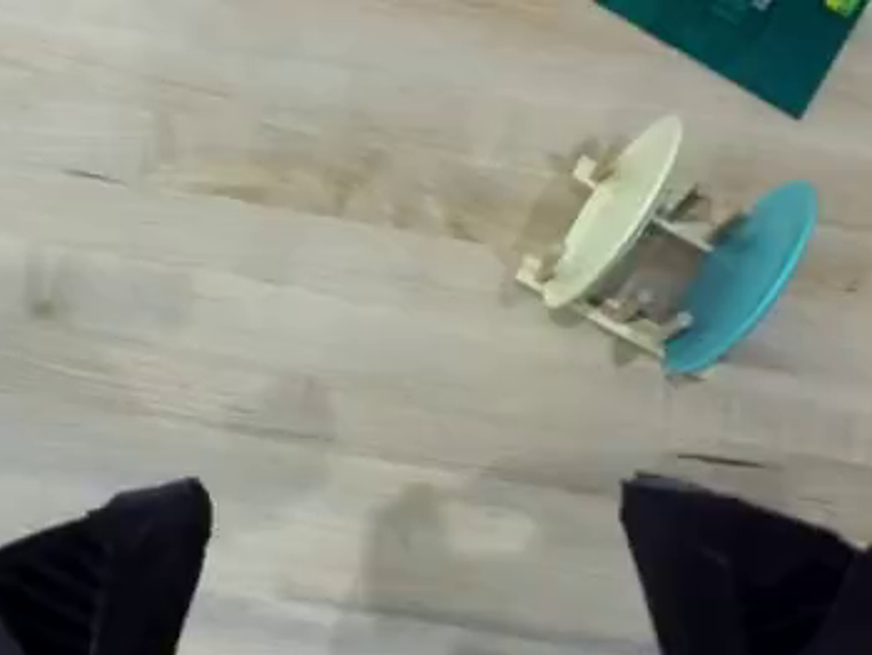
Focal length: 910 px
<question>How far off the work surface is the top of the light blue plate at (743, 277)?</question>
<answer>approximately 4.3 in</answer>
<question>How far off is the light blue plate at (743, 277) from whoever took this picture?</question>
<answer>approximately 18.1 in</answer>
